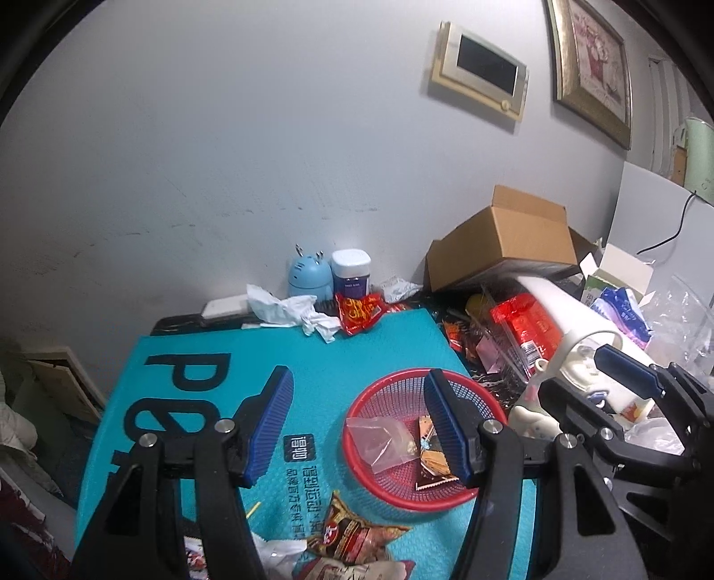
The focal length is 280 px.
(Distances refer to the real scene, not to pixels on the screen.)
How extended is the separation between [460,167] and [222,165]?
458mm

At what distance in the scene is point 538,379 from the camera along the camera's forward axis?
0.846ft

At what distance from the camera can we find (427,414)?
0.331 meters

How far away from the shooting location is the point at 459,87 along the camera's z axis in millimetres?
368

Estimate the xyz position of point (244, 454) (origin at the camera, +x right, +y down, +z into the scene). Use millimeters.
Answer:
(-32, 44, 66)

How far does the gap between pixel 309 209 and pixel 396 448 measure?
0.410 metres

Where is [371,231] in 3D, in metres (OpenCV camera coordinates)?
(0.032, -0.138, 0.526)

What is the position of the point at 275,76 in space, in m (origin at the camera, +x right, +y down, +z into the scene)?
(-0.134, -0.376, 0.326)

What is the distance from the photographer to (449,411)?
86 millimetres

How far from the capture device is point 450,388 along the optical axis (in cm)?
9.9

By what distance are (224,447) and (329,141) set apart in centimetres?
47.5

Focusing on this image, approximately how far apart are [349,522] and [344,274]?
395 mm

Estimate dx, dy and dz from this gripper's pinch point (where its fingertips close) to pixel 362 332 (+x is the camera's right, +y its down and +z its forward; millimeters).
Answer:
(11, 17, 340)

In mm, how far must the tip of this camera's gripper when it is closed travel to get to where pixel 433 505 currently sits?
170

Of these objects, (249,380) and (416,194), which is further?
(416,194)

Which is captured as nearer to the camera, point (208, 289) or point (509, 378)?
point (509, 378)

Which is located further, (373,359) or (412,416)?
(373,359)

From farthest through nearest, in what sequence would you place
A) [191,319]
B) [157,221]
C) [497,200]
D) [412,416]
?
[191,319]
[157,221]
[497,200]
[412,416]

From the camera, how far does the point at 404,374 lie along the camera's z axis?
1.058ft

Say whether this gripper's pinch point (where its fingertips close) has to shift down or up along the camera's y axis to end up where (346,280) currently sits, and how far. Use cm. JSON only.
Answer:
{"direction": "up", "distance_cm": 7.4}

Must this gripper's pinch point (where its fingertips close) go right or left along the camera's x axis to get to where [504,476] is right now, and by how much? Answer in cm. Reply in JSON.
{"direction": "right", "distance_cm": 3.9}

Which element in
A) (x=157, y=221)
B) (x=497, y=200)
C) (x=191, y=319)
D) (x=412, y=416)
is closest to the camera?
(x=412, y=416)

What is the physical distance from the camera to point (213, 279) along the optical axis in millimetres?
499

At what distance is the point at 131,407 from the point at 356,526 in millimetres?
366

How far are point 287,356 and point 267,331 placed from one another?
0.242ft

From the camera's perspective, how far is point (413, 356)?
0.423 meters

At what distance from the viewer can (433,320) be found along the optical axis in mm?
506
